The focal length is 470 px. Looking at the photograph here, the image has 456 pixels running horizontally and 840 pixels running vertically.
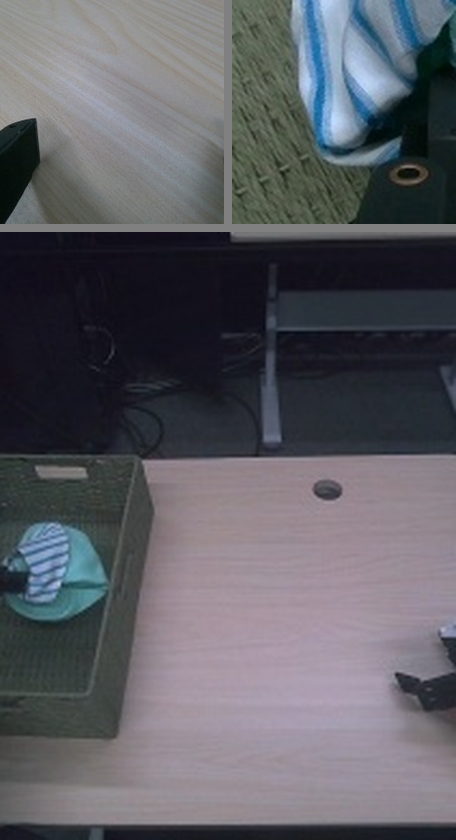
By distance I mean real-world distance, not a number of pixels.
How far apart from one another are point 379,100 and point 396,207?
1.29 inches

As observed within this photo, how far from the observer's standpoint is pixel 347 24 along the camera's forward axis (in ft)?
0.31

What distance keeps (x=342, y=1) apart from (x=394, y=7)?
15 millimetres

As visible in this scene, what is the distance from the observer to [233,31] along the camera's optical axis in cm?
25.8

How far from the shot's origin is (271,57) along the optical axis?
25.0 cm

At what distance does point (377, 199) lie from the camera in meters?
0.07

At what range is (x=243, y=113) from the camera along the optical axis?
24.5cm

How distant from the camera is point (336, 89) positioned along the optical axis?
0.10 meters

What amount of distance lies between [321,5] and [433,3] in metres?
0.03

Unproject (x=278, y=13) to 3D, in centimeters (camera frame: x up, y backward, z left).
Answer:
(5.2, -25.5, 3.3)

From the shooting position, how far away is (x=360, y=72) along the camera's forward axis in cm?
9.4

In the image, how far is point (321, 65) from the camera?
0.10 meters

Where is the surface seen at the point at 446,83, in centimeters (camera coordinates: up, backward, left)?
(0.6, -9.2, -2.0)

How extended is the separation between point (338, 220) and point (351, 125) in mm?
131

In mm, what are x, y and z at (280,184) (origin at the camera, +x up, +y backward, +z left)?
(-33, -232, 27)

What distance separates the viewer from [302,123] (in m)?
0.24
